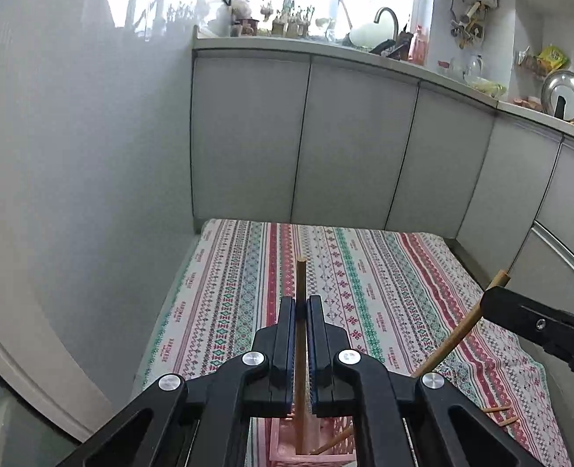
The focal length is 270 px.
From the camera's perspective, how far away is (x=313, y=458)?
0.469ft

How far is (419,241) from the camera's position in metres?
0.62

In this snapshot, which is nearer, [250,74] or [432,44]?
[250,74]

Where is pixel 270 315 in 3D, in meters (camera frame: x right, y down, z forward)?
(-0.026, 0.122, 0.395)

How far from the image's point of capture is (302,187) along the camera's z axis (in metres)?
1.02

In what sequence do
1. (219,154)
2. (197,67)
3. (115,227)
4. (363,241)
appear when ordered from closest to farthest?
(115,227), (363,241), (197,67), (219,154)

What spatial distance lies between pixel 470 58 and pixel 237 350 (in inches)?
72.27

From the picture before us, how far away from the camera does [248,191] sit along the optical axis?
1.02m

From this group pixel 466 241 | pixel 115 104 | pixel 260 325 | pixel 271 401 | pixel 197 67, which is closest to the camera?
pixel 271 401

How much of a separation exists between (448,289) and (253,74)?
84.8cm

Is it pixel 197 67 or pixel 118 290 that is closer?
pixel 118 290

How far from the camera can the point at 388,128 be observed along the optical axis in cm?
89.2

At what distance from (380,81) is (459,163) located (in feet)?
1.61

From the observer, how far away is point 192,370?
0.29 m

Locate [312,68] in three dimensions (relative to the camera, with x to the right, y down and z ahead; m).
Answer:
(0.079, -0.554, 0.787)

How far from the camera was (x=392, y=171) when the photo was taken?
0.98 metres

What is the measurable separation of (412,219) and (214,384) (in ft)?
3.87

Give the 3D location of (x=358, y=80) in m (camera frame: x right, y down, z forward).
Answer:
(0.240, -0.528, 0.805)

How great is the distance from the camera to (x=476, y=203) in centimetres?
100.4

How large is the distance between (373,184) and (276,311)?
768 mm

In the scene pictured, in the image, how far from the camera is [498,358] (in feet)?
1.01

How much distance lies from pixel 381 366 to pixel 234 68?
0.95 meters

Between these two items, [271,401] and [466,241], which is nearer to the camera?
[271,401]
